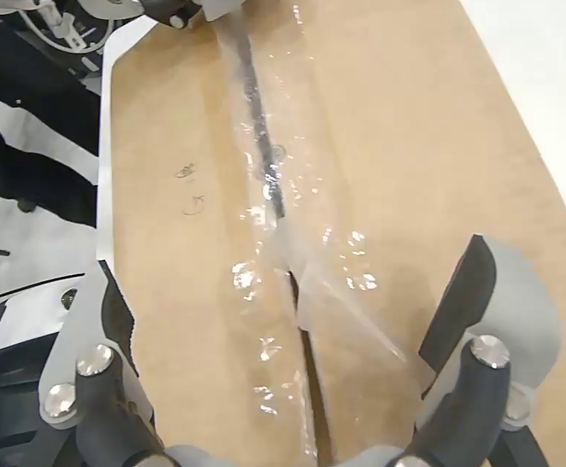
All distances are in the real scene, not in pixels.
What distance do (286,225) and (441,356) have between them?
0.333 feet

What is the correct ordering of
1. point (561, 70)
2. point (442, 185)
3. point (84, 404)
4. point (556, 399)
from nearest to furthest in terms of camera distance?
point (84, 404), point (556, 399), point (442, 185), point (561, 70)

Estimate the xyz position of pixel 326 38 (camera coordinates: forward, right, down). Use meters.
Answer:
(0.212, 0.025, -0.115)

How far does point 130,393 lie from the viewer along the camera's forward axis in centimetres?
7.7

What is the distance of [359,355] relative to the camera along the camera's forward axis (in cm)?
14.8

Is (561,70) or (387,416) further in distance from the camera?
(561,70)

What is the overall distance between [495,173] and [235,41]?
17.4 cm

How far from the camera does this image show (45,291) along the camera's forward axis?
72.0 centimetres

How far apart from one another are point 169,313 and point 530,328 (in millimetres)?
170

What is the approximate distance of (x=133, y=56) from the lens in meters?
0.274

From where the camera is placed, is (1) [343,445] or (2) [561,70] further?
(2) [561,70]

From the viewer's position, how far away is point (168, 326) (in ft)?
0.638

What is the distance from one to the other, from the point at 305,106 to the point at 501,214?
11.4 centimetres

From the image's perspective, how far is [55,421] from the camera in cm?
7.4

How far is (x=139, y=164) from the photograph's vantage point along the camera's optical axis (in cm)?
23.7

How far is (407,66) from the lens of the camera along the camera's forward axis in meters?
0.193

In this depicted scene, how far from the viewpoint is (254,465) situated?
15.0 cm

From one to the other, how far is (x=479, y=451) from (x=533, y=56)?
1.353ft

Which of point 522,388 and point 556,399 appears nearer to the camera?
point 522,388

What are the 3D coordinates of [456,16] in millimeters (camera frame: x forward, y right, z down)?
(197, 100, -124)

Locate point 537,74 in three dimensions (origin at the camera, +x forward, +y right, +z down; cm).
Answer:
(33.4, 25.1, -15.4)

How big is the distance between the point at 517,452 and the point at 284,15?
0.802 ft

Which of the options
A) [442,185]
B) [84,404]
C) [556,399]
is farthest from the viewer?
[442,185]
